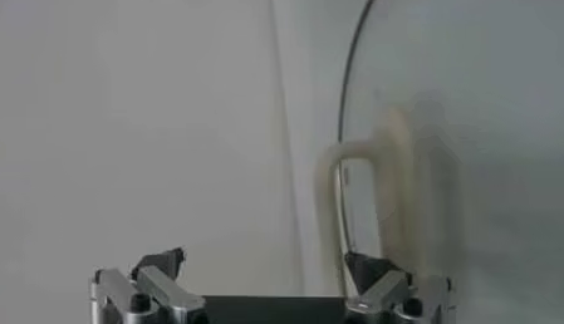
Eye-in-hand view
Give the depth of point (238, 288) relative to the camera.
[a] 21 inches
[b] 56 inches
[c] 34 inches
a
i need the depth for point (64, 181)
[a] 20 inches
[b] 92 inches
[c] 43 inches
a
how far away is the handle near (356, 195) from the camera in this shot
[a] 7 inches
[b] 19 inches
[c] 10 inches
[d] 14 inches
d
